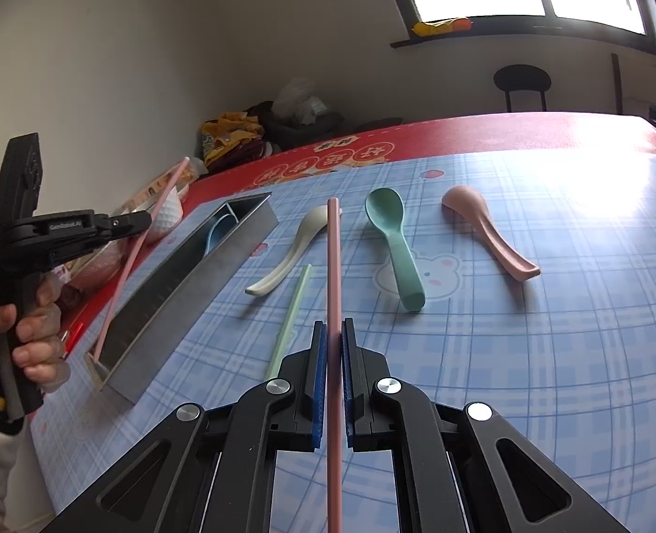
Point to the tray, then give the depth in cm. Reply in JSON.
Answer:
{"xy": [188, 292], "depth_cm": 24.8}

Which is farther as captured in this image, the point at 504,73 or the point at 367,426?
the point at 504,73

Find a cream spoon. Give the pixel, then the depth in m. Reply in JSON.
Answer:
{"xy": [290, 251], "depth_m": 0.279}

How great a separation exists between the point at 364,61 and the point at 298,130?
0.44 m

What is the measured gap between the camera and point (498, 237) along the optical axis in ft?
0.63

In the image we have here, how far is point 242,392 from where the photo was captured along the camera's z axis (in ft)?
0.58

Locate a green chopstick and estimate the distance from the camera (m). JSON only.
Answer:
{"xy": [290, 320], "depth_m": 0.206}

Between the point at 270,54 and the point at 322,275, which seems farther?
the point at 270,54

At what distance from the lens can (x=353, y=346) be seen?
10.0cm

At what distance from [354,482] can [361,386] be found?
0.247ft

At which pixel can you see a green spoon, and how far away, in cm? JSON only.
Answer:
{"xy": [395, 242], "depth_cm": 21.0}

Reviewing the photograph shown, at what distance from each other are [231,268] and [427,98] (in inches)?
44.80

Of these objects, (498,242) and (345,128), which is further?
(345,128)

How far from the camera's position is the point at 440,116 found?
41.16 inches

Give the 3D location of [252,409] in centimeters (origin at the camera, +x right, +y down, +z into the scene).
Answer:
(-2.1, 3.9, 7.0)

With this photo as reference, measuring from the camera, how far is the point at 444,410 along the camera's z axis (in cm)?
7.2

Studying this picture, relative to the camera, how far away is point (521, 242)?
185mm

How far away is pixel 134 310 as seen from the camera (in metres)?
0.27

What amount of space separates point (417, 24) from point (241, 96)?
0.90 metres

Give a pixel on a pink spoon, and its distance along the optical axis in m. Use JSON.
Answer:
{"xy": [486, 232], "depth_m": 0.199}

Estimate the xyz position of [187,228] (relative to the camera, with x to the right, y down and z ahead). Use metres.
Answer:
(-0.268, -0.072, 0.499)

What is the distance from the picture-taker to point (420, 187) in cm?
30.2
